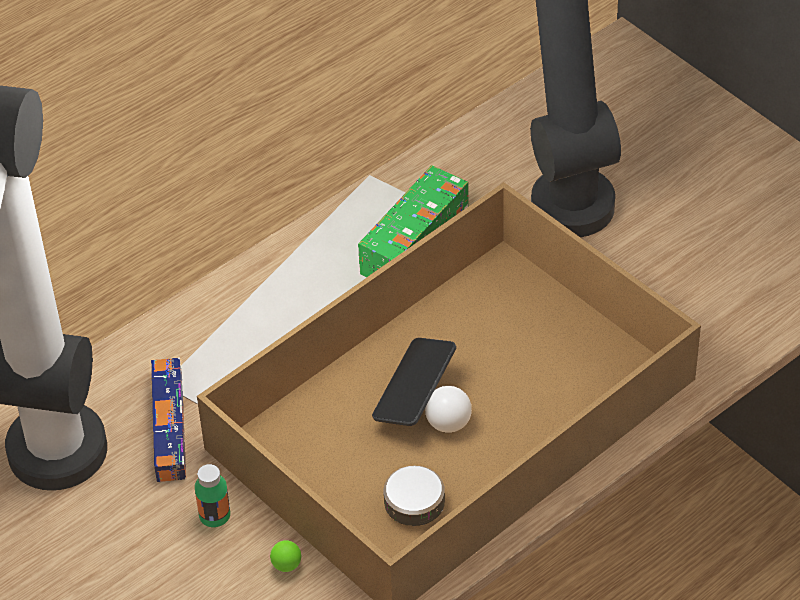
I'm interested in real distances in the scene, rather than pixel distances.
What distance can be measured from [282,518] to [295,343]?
10.15 inches

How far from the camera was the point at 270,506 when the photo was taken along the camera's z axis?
323.2 centimetres

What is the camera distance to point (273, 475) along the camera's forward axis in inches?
124.39

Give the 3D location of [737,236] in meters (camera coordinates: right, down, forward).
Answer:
(0.520, -0.098, 3.556)

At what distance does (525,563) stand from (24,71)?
1703mm

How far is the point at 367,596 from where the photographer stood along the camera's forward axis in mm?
3131

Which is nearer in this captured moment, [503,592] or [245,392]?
[245,392]

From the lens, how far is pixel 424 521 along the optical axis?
10.480ft

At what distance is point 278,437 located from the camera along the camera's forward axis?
3.315 metres

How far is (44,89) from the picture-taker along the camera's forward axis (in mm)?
5038

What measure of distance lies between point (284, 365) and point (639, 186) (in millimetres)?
685

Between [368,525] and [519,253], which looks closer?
[368,525]

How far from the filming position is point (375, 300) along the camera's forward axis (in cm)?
339.4

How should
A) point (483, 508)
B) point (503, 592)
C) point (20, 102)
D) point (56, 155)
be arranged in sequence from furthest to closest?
point (56, 155) → point (503, 592) → point (483, 508) → point (20, 102)

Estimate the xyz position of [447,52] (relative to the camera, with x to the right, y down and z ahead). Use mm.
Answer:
(105, -545, 5081)

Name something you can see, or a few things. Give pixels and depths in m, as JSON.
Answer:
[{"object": "bottle", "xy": [212, 497], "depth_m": 3.166}, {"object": "box", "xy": [168, 420], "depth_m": 3.295}]

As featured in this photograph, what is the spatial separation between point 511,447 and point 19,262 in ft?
2.540

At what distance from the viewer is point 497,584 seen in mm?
4137
